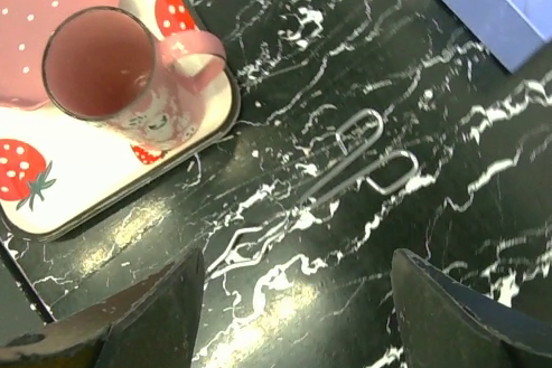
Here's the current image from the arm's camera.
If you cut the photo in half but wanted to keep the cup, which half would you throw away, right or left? right
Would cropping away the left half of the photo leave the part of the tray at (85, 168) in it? no
